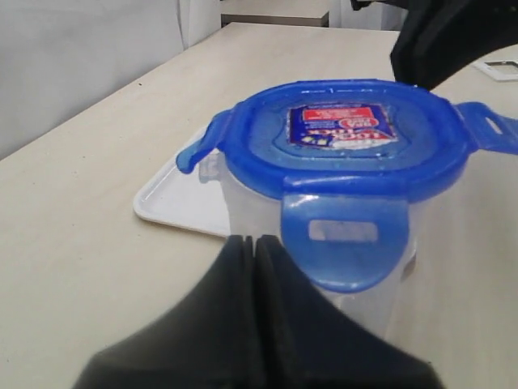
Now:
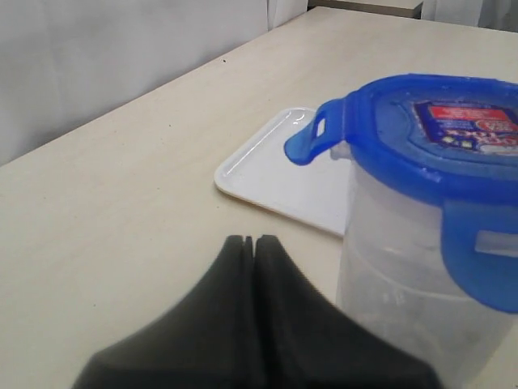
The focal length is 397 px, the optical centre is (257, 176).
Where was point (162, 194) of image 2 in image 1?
[77, 231]
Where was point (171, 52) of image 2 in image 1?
[81, 81]
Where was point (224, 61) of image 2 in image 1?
[140, 84]
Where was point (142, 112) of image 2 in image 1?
[53, 146]
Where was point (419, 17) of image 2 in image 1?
[327, 25]
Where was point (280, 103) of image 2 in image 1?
[199, 121]
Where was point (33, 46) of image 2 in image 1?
out of view
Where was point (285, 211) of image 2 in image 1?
[208, 229]
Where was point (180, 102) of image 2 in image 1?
[94, 131]
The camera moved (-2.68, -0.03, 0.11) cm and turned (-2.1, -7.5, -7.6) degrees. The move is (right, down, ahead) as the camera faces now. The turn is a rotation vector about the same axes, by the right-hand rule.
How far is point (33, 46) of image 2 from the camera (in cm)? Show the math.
Same point in image 1: out of view, so can't triangulate
Depth ≈ 42.5 cm
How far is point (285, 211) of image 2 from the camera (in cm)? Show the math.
Same point in image 1: (208, 229)
Lens distortion: small
With the camera's turn undone = (208, 229) rotated by (2.1, 7.5, 7.6) degrees = (255, 210)
Disparity in x = 255 − 285 = -30 px
Pixels from centre = 255 − 257 = -2 px
Depth = (focal length × move right − pixels from centre × move ahead) ÷ disparity = (397 × (-2.68) − (-2) × 0.11) ÷ (-30) = (-1063.96 − (-0.22)) ÷ (-30) = -1063.74 ÷ (-30) = 35.5 cm
